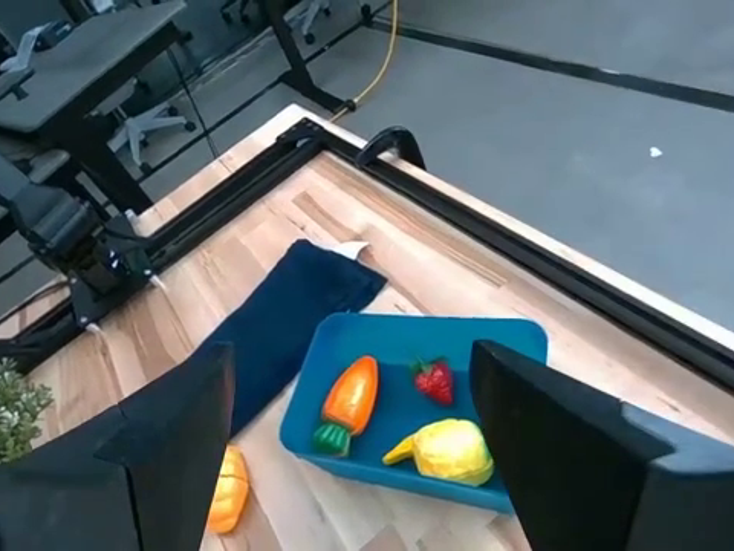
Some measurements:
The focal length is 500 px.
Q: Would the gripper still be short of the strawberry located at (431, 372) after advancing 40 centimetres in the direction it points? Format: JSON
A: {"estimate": false}
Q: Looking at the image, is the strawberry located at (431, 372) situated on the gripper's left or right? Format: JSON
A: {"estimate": "right"}
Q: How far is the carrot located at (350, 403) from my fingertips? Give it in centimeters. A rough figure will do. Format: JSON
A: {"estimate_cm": 32}
